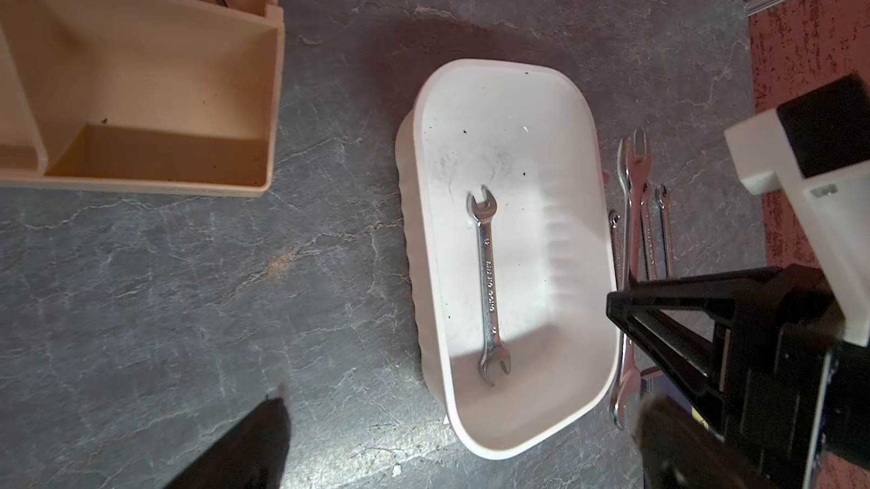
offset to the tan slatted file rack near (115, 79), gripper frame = left by 7 inches / up by 2 inches / forward by 5 inches
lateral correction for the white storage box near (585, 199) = right
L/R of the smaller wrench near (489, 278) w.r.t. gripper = right
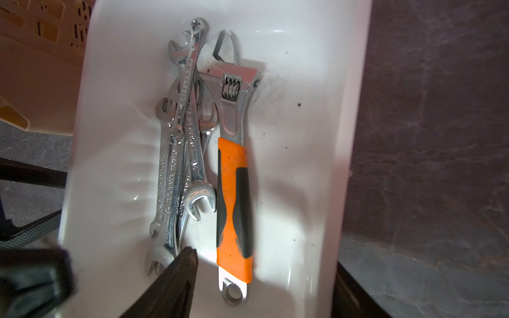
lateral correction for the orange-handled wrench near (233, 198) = left
